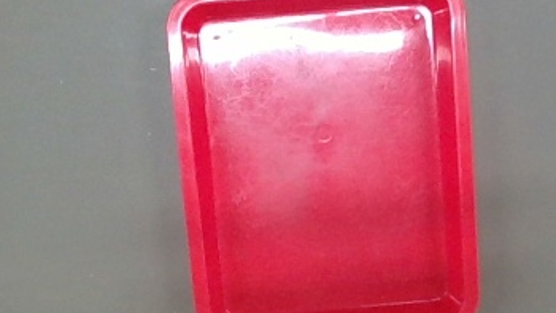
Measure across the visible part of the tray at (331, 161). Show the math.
Real span: about 26.3 cm
Edge pixels: (182, 173), (472, 150)
Span in the image = sqrt((472 - 182)^2 + (173 - 150)^2) = 291 px
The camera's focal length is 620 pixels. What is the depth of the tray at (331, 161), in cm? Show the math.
Distance from the camera = focal length * real span / span in the image = 620 * 26.3 / 291 = 56.0 cm
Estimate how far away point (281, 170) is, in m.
0.583
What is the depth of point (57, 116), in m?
0.580
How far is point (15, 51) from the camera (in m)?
0.572
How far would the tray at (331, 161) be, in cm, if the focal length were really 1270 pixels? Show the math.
Distance from the camera = focal length * real span / span in the image = 1270 * 26.3 / 291 = 114.8 cm
